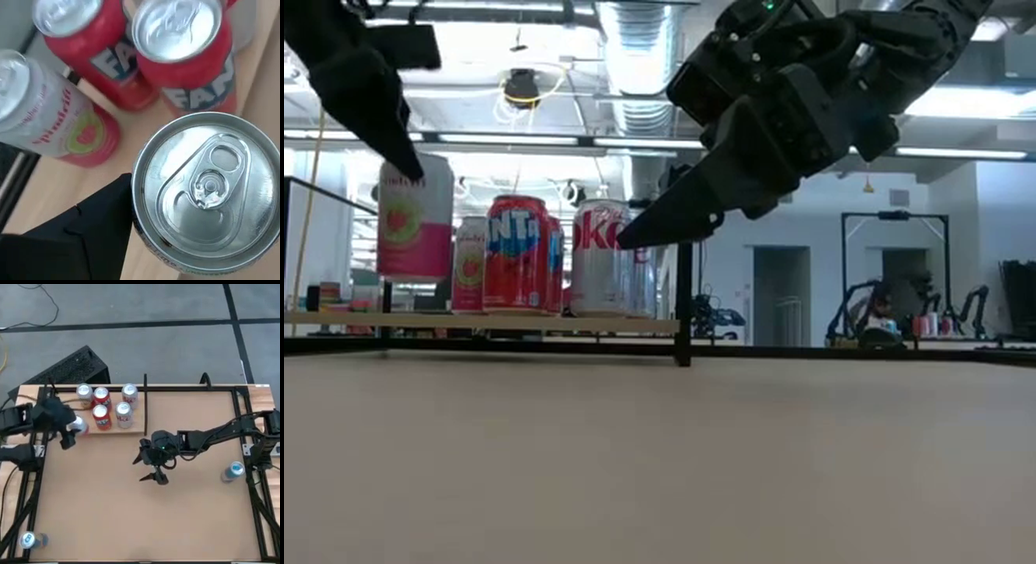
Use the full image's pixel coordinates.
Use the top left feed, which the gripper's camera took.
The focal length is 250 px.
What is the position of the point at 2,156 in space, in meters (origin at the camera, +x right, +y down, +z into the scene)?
(-0.384, 0.048, 0.789)

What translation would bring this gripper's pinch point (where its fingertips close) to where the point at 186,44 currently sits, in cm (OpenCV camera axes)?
(-0.1, -7.7, 4.2)

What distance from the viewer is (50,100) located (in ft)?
0.62

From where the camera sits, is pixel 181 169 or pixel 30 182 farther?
pixel 30 182

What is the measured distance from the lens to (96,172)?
0.28m

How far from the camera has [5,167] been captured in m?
0.77

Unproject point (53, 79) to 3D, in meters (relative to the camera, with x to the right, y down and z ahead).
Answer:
(-0.060, -0.043, 0.191)

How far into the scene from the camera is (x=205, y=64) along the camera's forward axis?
15.0cm

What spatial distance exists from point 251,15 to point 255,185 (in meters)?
0.23

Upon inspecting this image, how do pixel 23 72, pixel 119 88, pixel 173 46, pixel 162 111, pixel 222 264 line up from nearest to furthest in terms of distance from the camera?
1. pixel 222 264
2. pixel 173 46
3. pixel 23 72
4. pixel 119 88
5. pixel 162 111

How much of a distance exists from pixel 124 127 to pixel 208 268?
0.22 meters

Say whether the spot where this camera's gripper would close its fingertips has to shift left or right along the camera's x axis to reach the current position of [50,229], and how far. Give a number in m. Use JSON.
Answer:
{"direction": "left", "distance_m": 0.051}

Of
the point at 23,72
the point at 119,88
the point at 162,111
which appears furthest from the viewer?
the point at 162,111

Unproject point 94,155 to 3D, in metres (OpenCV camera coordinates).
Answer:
(-0.042, 0.016, 0.254)

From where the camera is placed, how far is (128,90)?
0.778 feet

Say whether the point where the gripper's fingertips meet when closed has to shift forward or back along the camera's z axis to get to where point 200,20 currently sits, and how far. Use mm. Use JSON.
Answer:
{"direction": "forward", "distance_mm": 45}

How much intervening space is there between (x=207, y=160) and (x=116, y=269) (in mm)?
48

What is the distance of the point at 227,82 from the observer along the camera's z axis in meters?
0.18

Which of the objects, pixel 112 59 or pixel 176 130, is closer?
pixel 176 130

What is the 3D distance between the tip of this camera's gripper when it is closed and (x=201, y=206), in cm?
2.4

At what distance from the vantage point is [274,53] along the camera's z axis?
0.30 metres

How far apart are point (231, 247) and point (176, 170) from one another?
0.105ft

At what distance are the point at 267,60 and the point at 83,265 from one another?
33.0 cm

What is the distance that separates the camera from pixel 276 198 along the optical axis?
0.08 metres

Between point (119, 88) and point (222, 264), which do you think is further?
point (119, 88)

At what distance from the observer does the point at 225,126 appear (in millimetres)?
92
